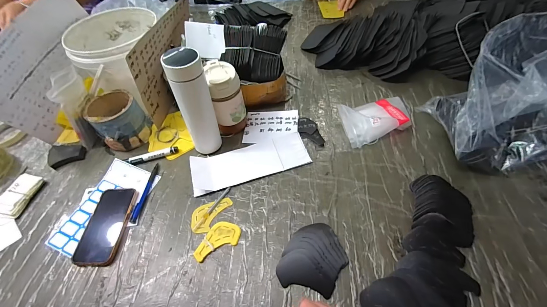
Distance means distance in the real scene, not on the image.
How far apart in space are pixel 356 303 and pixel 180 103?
452 millimetres

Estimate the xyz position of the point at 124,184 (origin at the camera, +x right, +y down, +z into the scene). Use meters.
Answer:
(-0.325, 0.067, 0.534)

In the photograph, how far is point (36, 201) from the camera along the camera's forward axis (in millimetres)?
528

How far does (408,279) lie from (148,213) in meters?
0.477

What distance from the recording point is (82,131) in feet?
1.880

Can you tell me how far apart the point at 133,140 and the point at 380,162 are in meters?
0.570

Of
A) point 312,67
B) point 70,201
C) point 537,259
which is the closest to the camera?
point 537,259

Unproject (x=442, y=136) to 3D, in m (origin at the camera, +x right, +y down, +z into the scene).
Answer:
(0.386, -0.039, 0.560)

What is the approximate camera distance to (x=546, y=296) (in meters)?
0.361

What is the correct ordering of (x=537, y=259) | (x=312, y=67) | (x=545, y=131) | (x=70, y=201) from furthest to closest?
(x=312, y=67) > (x=70, y=201) > (x=545, y=131) > (x=537, y=259)

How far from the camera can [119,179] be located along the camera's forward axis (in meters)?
0.540

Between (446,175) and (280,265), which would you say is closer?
(280,265)

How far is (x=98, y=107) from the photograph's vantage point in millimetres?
568

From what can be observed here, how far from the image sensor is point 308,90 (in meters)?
0.695

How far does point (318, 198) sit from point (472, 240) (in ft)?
0.860

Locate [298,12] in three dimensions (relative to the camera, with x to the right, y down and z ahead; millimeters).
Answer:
(100, -564, 980)

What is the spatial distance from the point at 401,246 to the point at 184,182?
0.437 m

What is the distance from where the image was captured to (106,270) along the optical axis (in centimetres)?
42.7

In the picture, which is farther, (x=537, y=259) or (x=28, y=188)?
(x=28, y=188)

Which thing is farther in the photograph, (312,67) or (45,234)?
(312,67)

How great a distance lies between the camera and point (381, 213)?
0.458 metres

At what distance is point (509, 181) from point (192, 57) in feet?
2.109

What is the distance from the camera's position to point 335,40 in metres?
0.754
